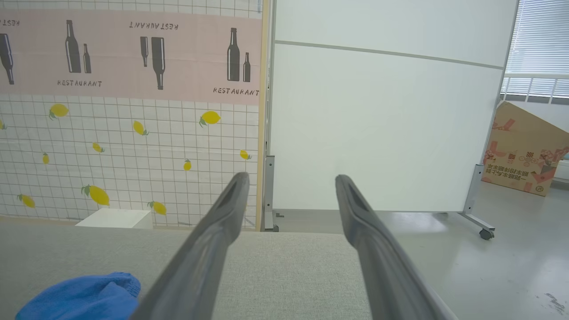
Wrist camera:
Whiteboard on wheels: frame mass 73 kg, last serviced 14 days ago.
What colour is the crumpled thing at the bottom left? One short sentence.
It's blue.
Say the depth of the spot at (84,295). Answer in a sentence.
The depth is 0.233 m.
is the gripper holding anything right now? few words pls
No, it's empty
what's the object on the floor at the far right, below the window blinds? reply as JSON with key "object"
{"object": "cardboard box"}
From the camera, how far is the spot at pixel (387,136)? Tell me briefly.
Somewhere near 1.134 m.
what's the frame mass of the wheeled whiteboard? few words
73 kg
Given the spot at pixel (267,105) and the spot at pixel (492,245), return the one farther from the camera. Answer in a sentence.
My answer is the spot at pixel (492,245).
